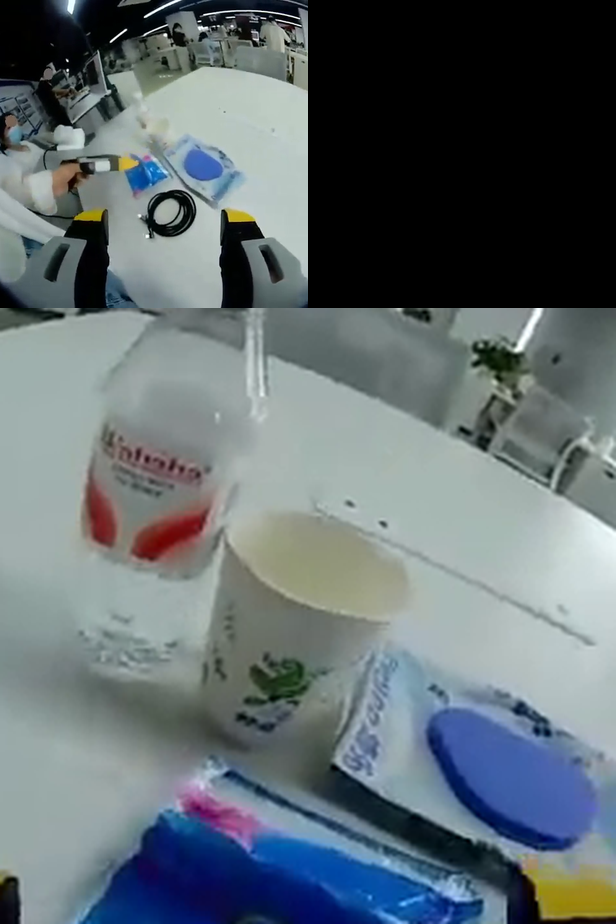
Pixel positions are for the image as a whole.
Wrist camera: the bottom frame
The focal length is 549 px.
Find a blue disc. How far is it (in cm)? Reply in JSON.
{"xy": [507, 777], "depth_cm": 24.7}
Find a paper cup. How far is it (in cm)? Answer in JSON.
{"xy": [300, 626], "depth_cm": 17.8}
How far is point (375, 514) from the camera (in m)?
0.471
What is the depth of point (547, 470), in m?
2.888
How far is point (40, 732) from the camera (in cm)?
19.5
